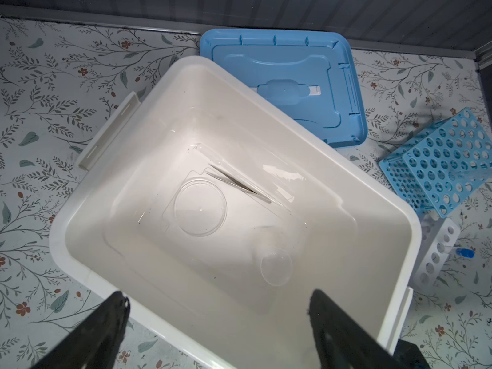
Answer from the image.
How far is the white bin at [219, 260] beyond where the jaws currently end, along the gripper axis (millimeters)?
205 millimeters
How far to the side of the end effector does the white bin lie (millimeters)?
right 8 millimeters
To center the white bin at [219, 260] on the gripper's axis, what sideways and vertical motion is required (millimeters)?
right 8 millimeters; down 184 millimeters
